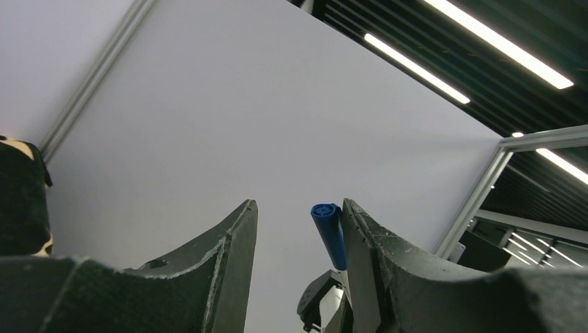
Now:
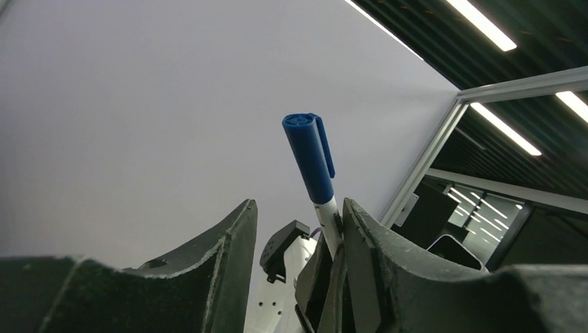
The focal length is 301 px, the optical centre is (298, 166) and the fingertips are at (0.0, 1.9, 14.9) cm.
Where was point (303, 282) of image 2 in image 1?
[332, 324]
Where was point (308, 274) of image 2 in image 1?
[337, 316]
